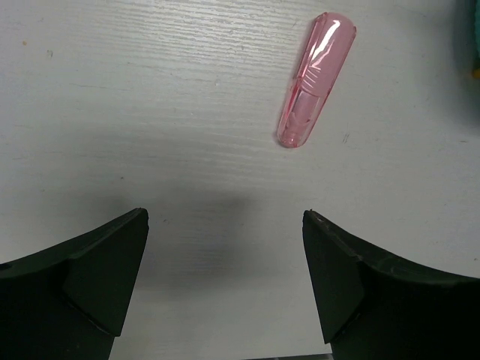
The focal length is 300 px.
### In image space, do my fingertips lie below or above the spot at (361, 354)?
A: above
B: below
A

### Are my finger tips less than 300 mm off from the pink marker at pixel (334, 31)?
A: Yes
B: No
A

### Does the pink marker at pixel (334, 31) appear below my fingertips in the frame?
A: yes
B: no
B

